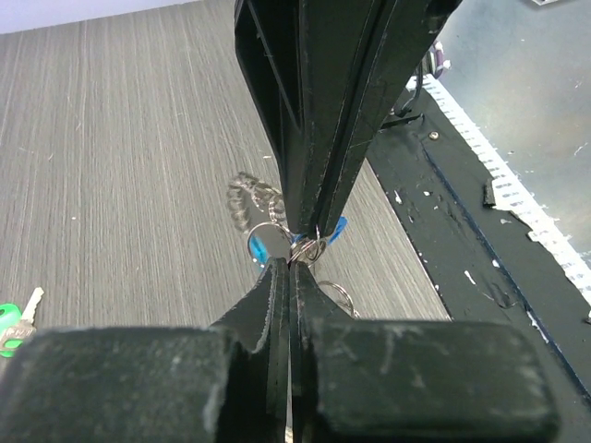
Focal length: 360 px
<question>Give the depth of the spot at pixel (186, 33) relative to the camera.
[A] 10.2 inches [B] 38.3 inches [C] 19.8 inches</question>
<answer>[C] 19.8 inches</answer>
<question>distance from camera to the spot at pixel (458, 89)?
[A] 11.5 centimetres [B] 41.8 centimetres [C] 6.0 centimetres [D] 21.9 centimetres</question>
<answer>[B] 41.8 centimetres</answer>
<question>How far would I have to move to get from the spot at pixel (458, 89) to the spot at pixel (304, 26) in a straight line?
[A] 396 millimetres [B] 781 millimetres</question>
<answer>[A] 396 millimetres</answer>
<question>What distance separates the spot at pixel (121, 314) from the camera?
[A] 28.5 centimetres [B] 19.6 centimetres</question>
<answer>[A] 28.5 centimetres</answer>
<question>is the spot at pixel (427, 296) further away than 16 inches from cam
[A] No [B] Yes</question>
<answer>[A] No</answer>
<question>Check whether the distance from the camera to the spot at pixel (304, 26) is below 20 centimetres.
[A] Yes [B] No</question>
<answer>[A] Yes</answer>
